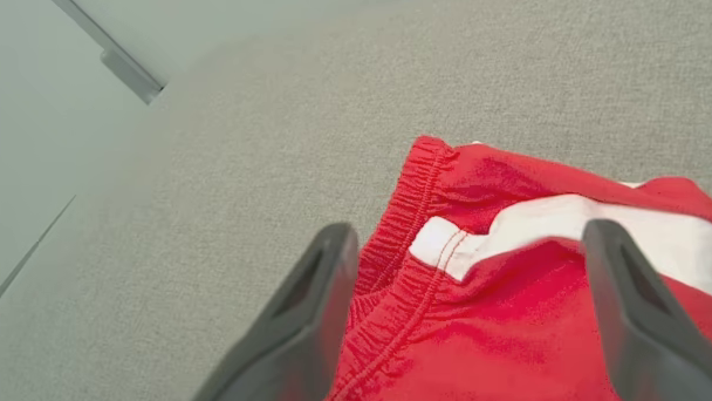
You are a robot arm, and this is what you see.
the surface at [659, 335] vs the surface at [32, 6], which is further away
the surface at [32, 6]

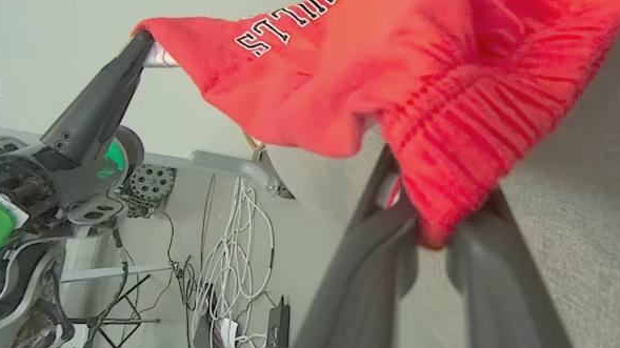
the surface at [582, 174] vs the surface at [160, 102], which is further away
the surface at [160, 102]

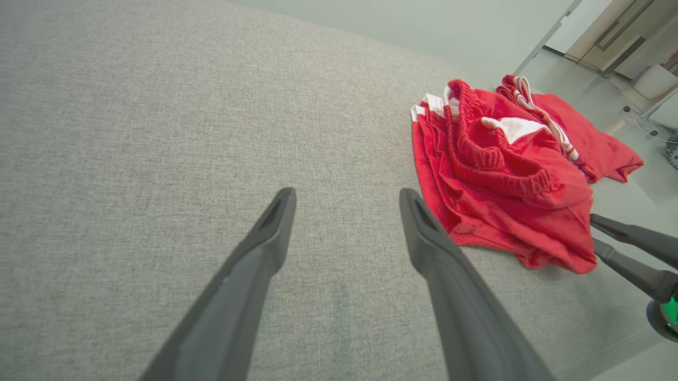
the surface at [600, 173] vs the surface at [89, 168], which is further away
the surface at [600, 173]

